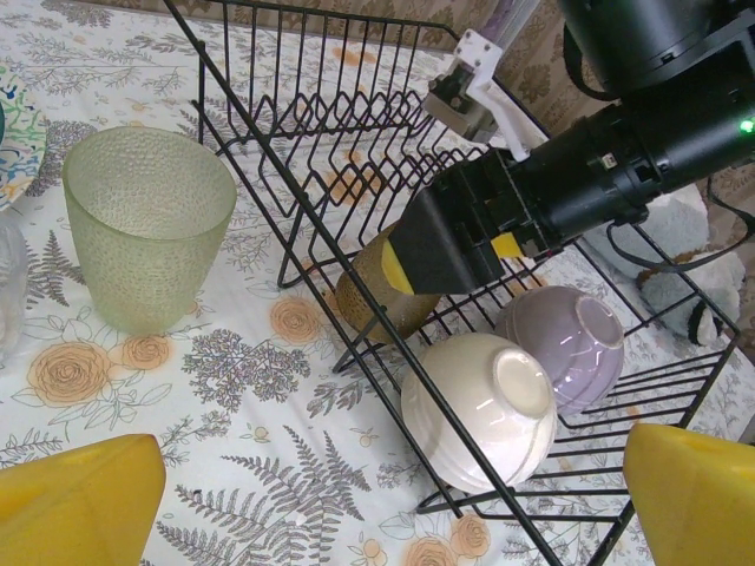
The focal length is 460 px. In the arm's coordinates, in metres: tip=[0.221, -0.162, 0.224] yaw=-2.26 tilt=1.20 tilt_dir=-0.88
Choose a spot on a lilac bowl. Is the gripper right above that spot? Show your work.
Lilac bowl: at (560, 347)
Where the gripper would land: below the picture
Gap right in the picture ~ 0.219 m
Gap up in the picture ~ 0.161 m
Picture right, in the arm's axes = (cos(yaw), sin(yaw)) = (cos(-2.26), sin(-2.26)) = (-0.636, -0.772)
Picture up, in the arm's axes = (-sin(yaw), cos(yaw)) = (0.772, -0.636)
Move = gap right * picture right + gap up * picture up = 0.219 * (-0.636, -0.772) + 0.161 * (0.772, -0.636) = (-0.015, -0.271) m
Goal = tip + move = (0.221, -0.162) + (-0.015, -0.271) = (0.206, -0.433) m
Distance to move = sqrt((-0.015)**2 + (-0.271)**2) = 0.271 m
Lined up (within 0.02 m)? 0.271 >= 0.02, so no
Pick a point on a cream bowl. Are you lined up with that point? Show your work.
Cream bowl: at (479, 407)
Where the gripper would land: below the picture
Gap right in the picture ~ 0.127 m
Gap up in the picture ~ 0.091 m
Picture right, in the arm's axes = (cos(yaw), sin(yaw)) = (cos(-2.26), sin(-2.26)) = (-0.636, -0.772)
Picture up, in the arm's axes = (-sin(yaw), cos(yaw)) = (0.772, -0.636)
Move = gap right * picture right + gap up * picture up = 0.127 * (-0.636, -0.772) + 0.091 * (0.772, -0.636) = (-0.011, -0.156) m
Goal = tip + move = (0.221, -0.162) + (-0.011, -0.156) = (0.210, -0.318) m
Distance to move = sqrt((-0.011)**2 + (-0.156)**2) = 0.156 m
Lined up (within 0.02 m)? 0.156 >= 0.02, so no
